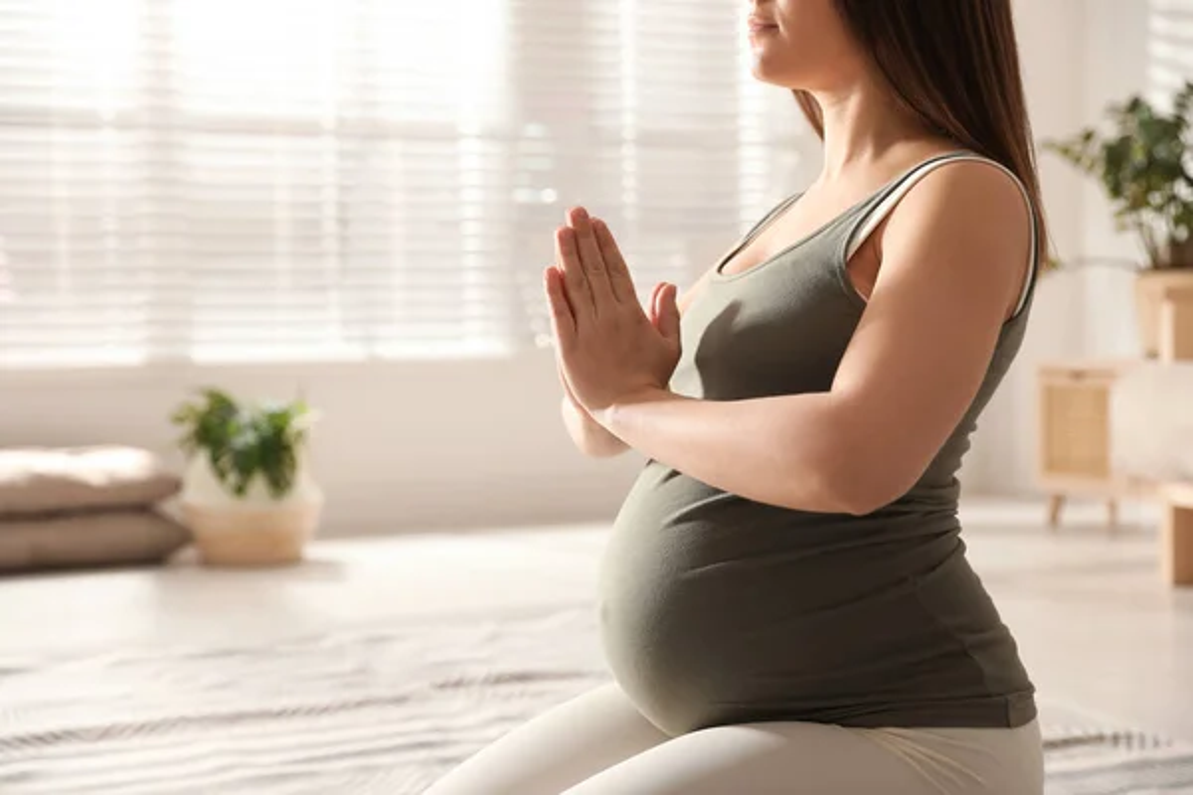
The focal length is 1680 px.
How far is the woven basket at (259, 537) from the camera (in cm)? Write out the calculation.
Edges: (182, 513), (320, 513)
True span ~ 36.2 cm
Span in the image = 320 - 182 = 138 px
Depth = focal length * true span / span in the image = 1680 * 36.2 / 138 = 440.7 cm
